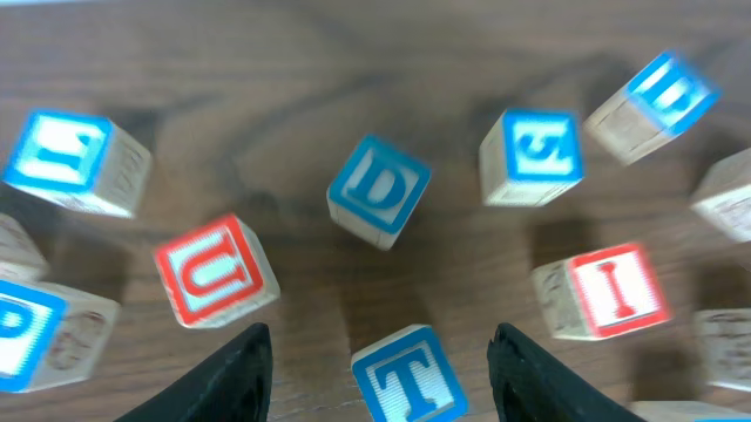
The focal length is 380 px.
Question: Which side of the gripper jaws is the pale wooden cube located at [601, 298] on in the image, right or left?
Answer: right

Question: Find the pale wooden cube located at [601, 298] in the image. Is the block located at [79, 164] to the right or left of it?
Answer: left

